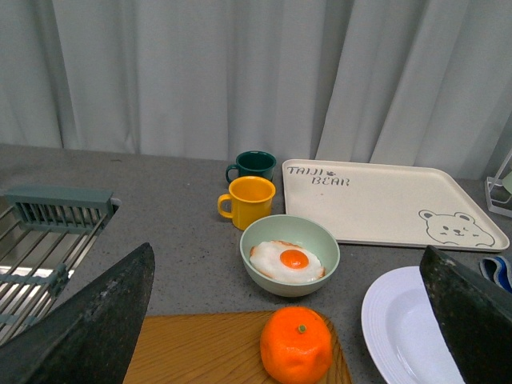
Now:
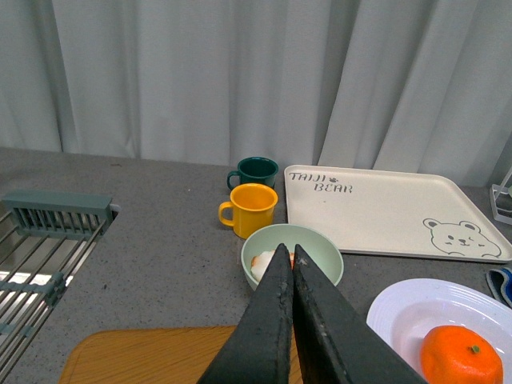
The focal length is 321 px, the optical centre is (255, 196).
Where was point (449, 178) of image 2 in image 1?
[444, 170]
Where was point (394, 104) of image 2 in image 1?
[390, 98]
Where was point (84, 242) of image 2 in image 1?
[85, 236]
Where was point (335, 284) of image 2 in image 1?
[330, 273]
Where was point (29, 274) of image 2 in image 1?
[31, 269]
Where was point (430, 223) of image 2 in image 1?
[425, 214]
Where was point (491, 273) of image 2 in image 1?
[484, 261]
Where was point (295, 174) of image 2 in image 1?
[293, 167]
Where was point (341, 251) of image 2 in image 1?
[338, 241]
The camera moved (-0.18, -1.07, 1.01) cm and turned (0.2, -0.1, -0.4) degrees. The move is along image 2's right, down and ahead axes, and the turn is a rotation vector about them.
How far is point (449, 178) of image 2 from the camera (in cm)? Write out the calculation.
Match in image 1: (444, 170)
Lens distortion: small
Without the rotation = (444, 170) rotated by (-0.2, 0.1, 0.4) degrees = (445, 172)
Disparity in y = 172 − 178 = -6 px, too small to triangulate
Estimated depth ≈ 72.6 cm
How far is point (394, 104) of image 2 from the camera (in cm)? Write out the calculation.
Match in image 1: (390, 98)
Lens distortion: small
Without the rotation = (390, 98) rotated by (-0.2, 0.1, 0.4) degrees = (391, 100)
Disparity in y = 100 − 104 = -4 px, too small to triangulate
Estimated depth ≈ 65.5 cm
